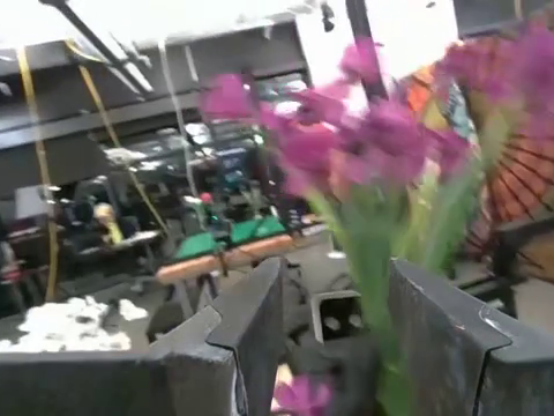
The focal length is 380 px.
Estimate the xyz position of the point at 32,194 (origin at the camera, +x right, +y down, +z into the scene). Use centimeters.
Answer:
(-246.1, -13.3, 391.3)

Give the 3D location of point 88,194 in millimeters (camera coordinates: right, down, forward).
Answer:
(-1996, -140, 4085)

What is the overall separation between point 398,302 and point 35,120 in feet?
15.65

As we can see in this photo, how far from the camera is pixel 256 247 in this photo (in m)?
2.11

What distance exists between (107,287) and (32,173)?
1.41m

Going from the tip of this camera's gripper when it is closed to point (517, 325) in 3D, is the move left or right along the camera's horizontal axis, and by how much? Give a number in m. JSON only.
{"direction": "right", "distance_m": 0.026}

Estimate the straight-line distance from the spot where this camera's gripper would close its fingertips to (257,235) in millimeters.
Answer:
2193

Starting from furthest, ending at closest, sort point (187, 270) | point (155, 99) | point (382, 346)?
1. point (155, 99)
2. point (187, 270)
3. point (382, 346)

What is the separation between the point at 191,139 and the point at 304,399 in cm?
427.6

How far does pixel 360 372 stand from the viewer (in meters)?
0.20

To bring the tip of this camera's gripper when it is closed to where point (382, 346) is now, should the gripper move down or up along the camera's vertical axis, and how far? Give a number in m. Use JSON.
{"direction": "down", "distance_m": 0.048}

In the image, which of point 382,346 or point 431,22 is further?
point 431,22

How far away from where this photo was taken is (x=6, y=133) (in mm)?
3994

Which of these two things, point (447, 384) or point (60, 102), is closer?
point (447, 384)

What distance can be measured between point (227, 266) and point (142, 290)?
244.8 centimetres

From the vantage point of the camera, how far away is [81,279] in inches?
159.72

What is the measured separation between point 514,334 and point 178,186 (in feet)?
14.46

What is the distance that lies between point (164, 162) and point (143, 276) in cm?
128.3

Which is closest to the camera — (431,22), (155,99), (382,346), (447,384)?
(447,384)

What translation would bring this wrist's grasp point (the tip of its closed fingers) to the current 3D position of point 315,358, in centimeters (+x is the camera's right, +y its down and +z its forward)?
(0.7, 7.2, 11.9)

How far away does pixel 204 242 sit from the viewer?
2507 mm

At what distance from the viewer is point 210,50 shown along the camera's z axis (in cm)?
449.4

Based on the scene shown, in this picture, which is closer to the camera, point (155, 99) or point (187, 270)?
point (187, 270)

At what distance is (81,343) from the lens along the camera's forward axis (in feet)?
1.25

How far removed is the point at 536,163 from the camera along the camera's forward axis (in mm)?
2361

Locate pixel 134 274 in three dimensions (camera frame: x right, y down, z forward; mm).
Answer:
(-1542, 723, 4152)

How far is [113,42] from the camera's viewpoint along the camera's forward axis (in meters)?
2.70
